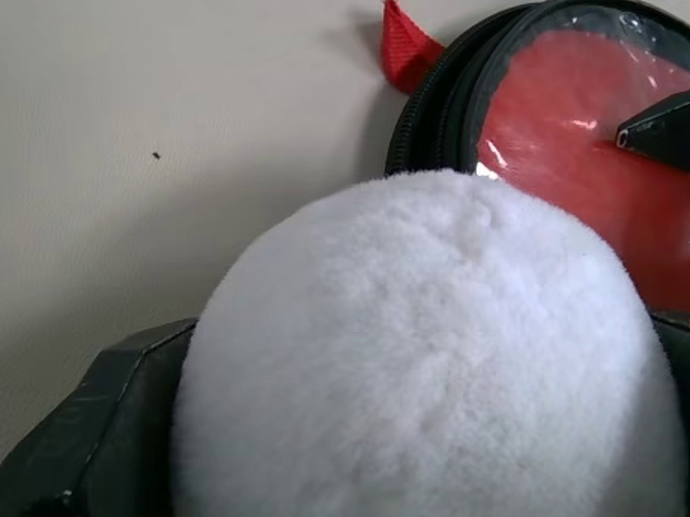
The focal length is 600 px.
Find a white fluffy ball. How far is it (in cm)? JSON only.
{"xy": [429, 379], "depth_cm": 6.8}
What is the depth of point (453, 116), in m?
0.149
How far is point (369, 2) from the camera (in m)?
0.179
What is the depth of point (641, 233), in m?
0.166
